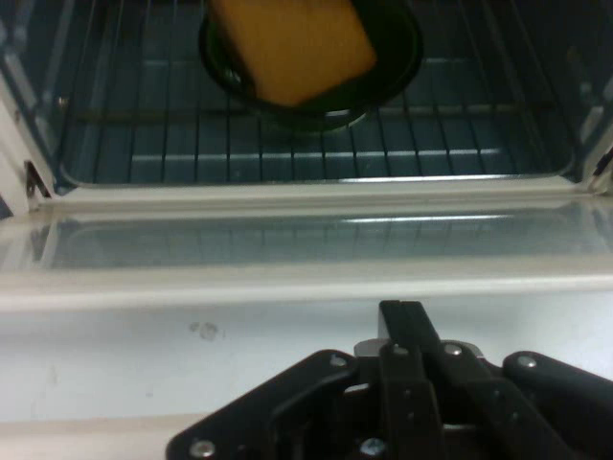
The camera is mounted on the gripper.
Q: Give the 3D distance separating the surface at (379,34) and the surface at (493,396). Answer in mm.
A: 377 mm.
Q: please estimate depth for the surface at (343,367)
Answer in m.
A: 0.132 m.
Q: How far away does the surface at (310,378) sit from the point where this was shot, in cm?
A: 12.7 cm.
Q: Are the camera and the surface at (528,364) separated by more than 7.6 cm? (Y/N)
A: Y.
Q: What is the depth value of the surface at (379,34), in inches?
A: 17.4 in.
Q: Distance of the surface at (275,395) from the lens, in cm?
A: 12.0 cm.
